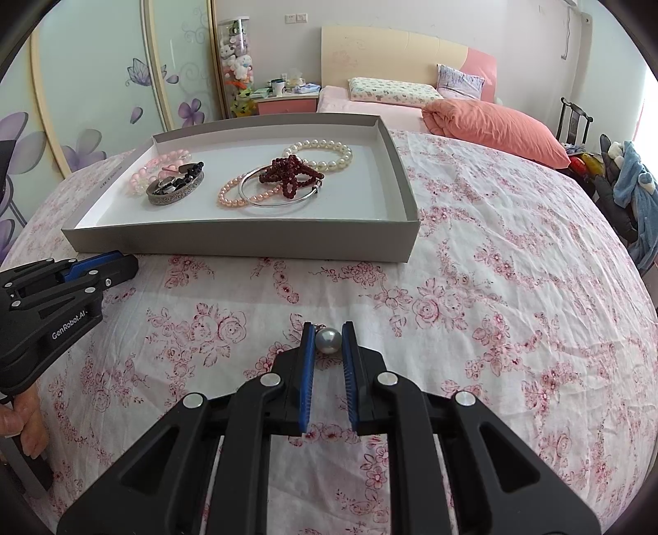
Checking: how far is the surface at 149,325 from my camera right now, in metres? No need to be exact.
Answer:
The depth is 0.13 m.
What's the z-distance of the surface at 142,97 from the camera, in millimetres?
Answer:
I'd estimate 860 mm.
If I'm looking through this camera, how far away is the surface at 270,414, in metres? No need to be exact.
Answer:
It's 0.06 m away.
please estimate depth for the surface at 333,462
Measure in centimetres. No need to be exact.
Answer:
Its depth is about 9 cm.
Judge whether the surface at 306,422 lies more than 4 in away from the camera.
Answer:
No
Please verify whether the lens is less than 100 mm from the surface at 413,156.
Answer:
No
